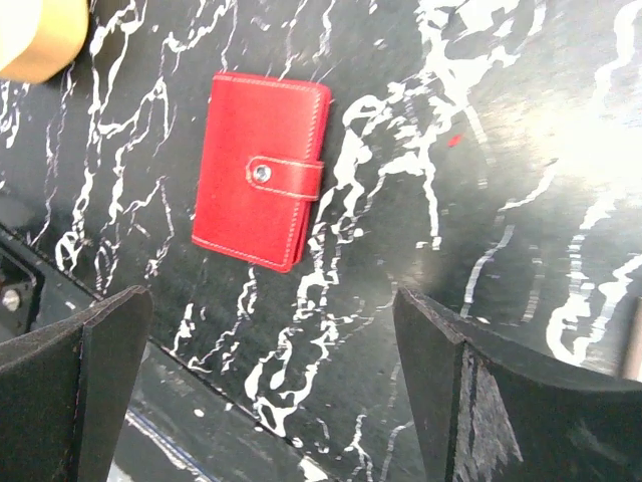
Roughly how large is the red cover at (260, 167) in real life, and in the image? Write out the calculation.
Real size ≈ 10.2 cm
Opposite edges: (248, 260), (273, 80)
Size in the image = √((273 − 248)² + (260 − 80)²) = 182 px
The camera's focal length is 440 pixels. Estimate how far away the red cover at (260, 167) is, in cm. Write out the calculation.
Depth = focal length × real size ÷ size in the image = 440 × 10.2 ÷ 182 = 24.7 cm
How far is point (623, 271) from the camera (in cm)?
19.3
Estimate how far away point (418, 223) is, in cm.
23.1
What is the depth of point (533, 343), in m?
0.213
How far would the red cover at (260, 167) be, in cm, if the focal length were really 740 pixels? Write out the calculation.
Depth = focal length × real size ÷ size in the image = 740 × 10.2 ÷ 182 = 41.5 cm
